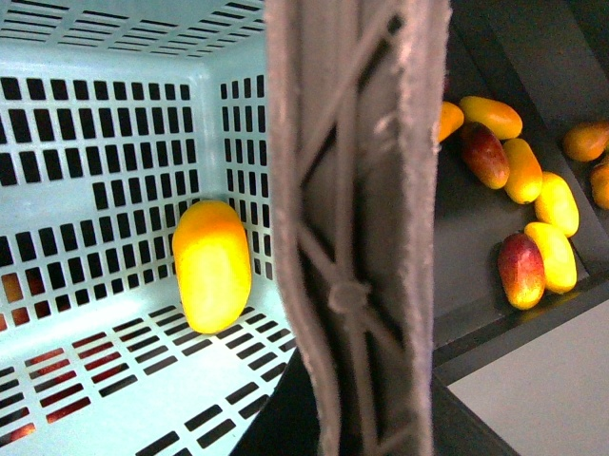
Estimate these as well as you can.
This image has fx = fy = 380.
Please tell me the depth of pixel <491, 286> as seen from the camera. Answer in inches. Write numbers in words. Twenty-three inches
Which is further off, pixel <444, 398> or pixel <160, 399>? Pixel <160, 399>
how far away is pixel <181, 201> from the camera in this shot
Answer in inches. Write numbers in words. Thirteen inches
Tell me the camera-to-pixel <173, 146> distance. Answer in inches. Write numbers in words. Twelve inches
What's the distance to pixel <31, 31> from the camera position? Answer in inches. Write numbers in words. Eight inches
